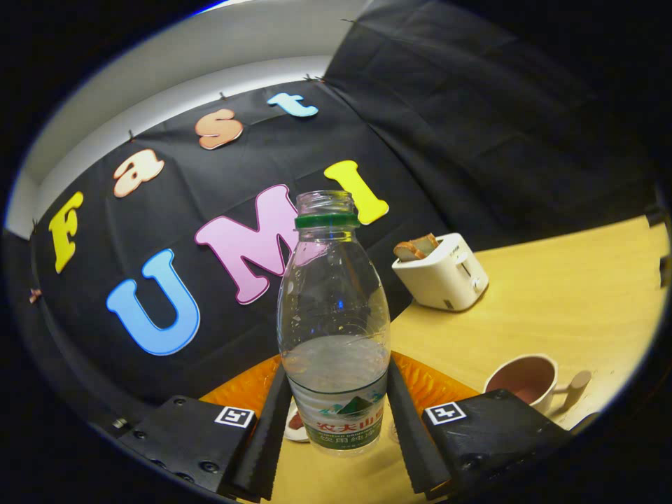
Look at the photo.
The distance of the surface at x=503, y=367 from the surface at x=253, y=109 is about 120.0 cm.
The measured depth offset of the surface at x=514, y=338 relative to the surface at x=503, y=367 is 11.5 cm.
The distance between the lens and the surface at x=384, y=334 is 10.5 cm.
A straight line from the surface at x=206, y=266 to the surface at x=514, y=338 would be 72.9 cm long.
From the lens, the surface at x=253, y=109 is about 79.0 cm away.
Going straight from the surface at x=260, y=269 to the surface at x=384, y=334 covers 56.3 cm.
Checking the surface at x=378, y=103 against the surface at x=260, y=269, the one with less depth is the surface at x=260, y=269.
